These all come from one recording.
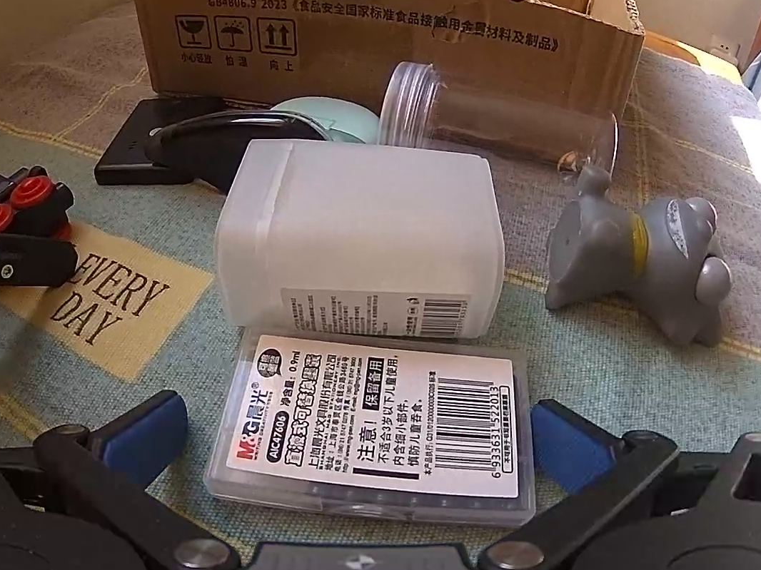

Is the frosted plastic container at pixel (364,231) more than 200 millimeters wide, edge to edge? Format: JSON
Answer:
{"answer": false}
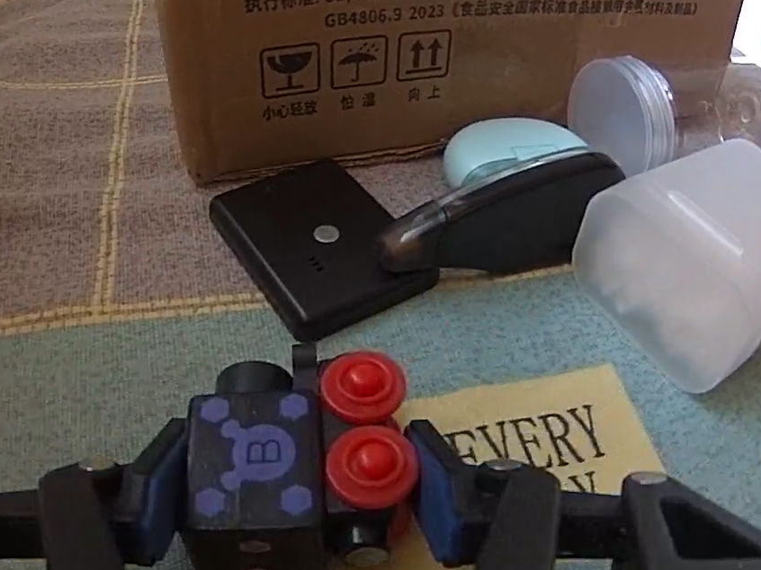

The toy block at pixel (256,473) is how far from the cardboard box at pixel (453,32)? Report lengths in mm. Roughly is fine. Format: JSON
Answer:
{"answer_mm": 167}
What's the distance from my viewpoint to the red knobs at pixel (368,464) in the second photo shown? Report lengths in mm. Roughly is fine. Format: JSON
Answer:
{"answer_mm": 125}
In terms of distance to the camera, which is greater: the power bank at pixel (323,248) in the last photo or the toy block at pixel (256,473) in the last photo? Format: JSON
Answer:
{"answer": "power bank"}
